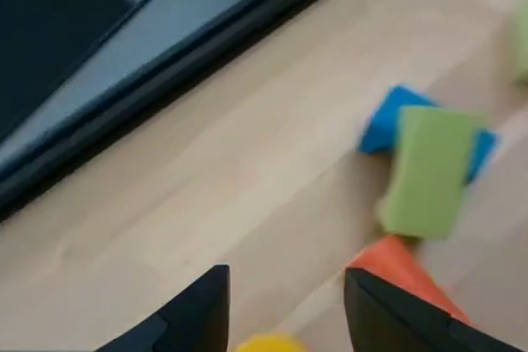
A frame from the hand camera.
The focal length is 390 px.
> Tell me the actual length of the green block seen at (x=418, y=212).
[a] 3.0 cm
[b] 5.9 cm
b
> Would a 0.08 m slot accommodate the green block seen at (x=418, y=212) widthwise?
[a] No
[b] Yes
b
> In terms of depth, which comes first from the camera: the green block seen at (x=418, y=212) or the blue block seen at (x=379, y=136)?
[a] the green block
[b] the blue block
a
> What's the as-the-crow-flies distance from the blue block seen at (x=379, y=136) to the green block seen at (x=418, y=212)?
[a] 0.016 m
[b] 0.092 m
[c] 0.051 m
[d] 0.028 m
c
